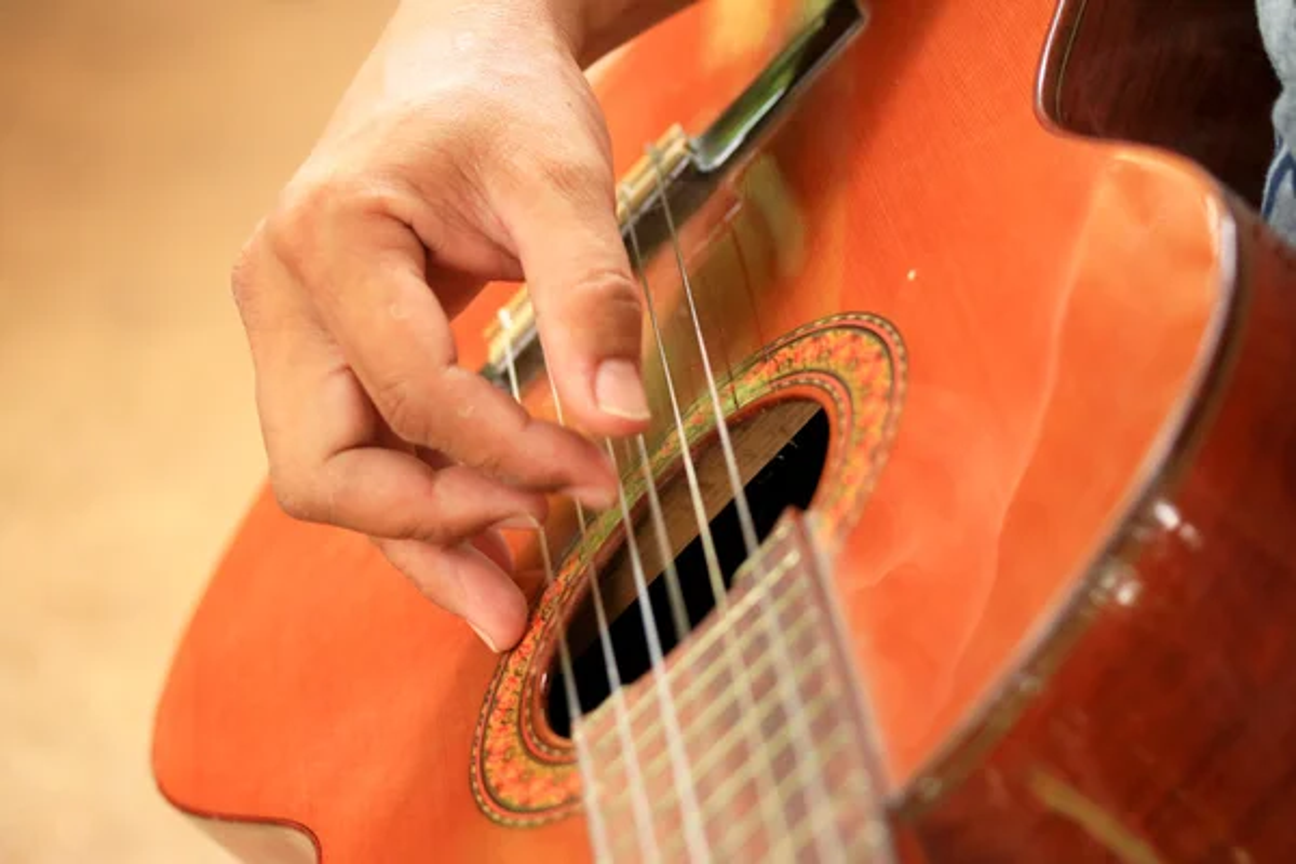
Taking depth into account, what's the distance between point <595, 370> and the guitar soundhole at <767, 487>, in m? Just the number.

0.061

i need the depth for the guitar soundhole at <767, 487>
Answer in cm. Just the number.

37.5

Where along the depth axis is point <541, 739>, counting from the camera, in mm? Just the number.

352

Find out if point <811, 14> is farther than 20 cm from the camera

yes

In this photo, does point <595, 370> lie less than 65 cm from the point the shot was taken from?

yes

